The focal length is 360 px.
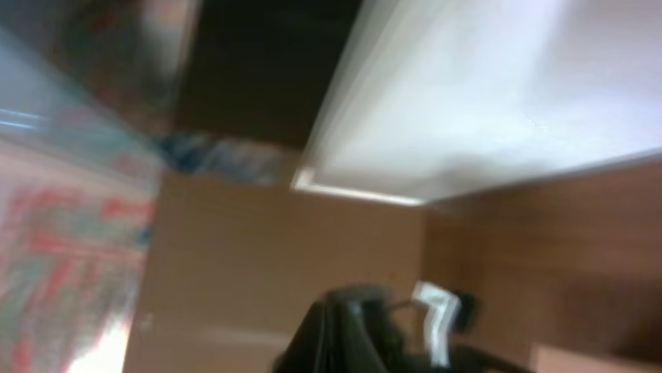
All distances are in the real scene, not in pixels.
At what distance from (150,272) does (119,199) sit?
65.08 inches

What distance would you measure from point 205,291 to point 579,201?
33.85 inches

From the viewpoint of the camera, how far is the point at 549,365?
16.22 inches

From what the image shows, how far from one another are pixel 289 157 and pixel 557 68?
0.810 meters

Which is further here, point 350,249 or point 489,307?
point 350,249

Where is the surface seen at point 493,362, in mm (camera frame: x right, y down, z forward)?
(164, 177, 358)

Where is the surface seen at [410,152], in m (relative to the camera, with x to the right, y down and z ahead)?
(0.135, -0.058, 0.607)

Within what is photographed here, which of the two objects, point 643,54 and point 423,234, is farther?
point 423,234

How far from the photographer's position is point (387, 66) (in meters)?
0.337

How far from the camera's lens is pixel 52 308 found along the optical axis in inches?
86.72

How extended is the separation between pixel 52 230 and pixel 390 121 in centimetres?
258.2

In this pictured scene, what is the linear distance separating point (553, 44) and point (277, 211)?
0.830 meters

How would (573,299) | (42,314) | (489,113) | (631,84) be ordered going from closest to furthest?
1. (631,84)
2. (489,113)
3. (573,299)
4. (42,314)

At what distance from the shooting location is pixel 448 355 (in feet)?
1.158

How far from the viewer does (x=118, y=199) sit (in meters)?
2.316

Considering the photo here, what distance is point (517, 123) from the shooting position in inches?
16.43

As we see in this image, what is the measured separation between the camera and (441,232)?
3.152 ft

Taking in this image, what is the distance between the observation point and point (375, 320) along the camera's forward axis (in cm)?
35.4

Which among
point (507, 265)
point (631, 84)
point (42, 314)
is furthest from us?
point (42, 314)

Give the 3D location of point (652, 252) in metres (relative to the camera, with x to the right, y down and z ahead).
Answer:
(0.382, 0.079, 0.420)

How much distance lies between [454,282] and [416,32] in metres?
0.706

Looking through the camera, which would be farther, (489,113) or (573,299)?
(573,299)

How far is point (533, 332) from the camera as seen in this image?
0.581 m
